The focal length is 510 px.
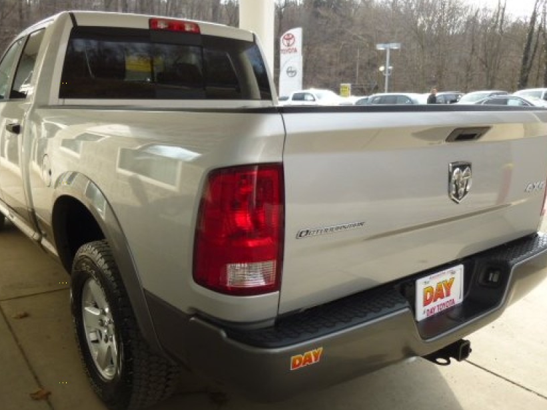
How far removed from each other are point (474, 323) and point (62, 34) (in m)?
2.87

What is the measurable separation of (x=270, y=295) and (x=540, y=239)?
174 cm

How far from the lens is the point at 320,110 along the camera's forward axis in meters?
1.70

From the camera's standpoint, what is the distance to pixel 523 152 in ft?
7.94

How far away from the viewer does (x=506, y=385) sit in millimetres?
2729

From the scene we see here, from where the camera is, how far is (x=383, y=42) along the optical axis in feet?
187

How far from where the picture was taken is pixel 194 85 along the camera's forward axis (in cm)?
373

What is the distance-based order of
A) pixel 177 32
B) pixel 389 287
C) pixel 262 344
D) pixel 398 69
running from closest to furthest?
1. pixel 262 344
2. pixel 389 287
3. pixel 177 32
4. pixel 398 69

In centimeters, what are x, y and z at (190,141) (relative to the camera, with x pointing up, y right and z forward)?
(21, -28, 168)

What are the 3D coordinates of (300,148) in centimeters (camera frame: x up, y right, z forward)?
(18, 8, 159)

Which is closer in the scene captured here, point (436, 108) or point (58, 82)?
point (436, 108)

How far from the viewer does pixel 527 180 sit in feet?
8.18

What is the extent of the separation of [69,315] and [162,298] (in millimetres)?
1915

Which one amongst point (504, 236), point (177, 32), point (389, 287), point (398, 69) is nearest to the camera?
point (389, 287)

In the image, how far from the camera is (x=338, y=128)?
5.48 feet

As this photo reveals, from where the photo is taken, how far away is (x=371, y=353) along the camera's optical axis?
180 cm

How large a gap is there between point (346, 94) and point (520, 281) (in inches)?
1127

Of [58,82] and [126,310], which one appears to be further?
[58,82]

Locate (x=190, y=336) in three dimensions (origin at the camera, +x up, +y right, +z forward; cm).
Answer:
(-45, -28, 172)

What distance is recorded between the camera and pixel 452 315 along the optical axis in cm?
220

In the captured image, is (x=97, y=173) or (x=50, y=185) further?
(x=50, y=185)

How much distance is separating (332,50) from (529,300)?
196 feet

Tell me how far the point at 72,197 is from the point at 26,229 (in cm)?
114
